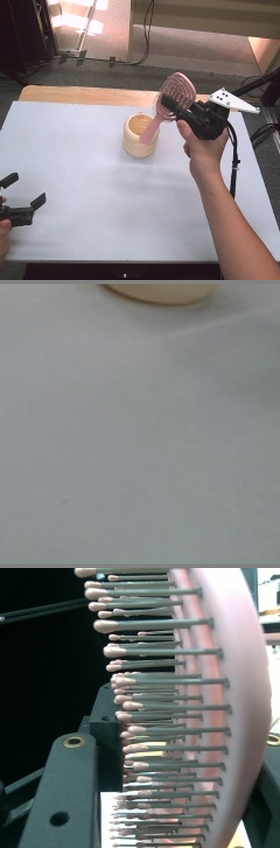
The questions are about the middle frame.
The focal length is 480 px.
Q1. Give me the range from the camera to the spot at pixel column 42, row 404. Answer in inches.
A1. About 9.8 in from the camera.

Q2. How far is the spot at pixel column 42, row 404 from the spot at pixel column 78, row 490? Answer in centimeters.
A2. Just about 6.0 cm.

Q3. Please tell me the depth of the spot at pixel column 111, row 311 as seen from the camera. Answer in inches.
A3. Approximately 13.7 in.

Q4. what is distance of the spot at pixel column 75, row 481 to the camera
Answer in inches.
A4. Depth: 8.4 in.

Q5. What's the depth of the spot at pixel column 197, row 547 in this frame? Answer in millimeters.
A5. Depth: 204 mm.

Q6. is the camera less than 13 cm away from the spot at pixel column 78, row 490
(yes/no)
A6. no

